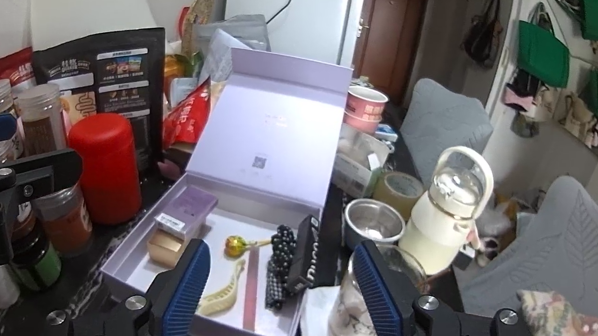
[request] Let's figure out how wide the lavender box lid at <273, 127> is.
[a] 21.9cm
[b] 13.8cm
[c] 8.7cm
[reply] [a]
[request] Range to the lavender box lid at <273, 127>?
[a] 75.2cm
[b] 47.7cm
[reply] [b]
